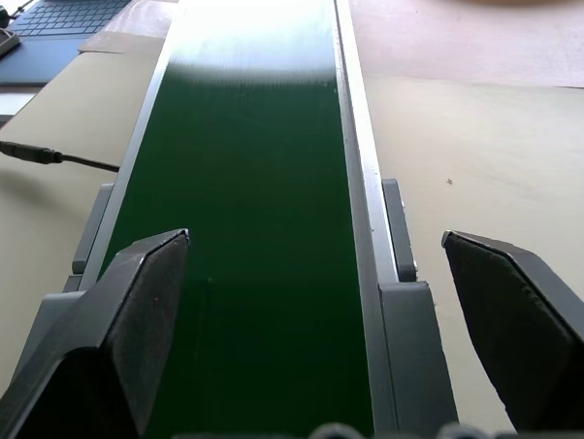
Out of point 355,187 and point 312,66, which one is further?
point 312,66

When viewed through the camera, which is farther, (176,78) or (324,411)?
(176,78)

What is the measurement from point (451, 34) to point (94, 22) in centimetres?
44.6

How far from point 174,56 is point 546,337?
19.4 centimetres

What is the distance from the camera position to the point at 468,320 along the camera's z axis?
97 millimetres

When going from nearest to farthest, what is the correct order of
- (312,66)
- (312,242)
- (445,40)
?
1. (312,242)
2. (312,66)
3. (445,40)

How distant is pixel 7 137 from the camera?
0.264m

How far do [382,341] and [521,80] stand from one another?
229mm

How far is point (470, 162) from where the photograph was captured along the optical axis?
211 mm

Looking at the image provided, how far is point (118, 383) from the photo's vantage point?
60 millimetres

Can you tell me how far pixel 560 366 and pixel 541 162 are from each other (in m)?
0.178

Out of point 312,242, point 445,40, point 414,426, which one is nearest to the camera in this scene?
point 414,426

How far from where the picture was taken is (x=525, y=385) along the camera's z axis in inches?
2.73

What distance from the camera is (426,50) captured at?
0.926ft

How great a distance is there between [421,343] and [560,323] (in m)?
0.038

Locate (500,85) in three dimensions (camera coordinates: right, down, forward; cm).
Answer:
(13.5, -8.7, 24.7)

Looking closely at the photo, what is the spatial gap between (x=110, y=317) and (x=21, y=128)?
0.903ft

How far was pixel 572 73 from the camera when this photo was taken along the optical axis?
0.801 ft

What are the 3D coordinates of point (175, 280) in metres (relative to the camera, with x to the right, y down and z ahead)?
(-0.029, 0.015, 0.092)

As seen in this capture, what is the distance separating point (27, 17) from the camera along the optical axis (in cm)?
53.8

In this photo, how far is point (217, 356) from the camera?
0.102 m

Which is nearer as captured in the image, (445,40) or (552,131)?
(552,131)

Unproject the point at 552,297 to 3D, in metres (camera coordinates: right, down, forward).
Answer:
(0.046, 0.014, 0.066)
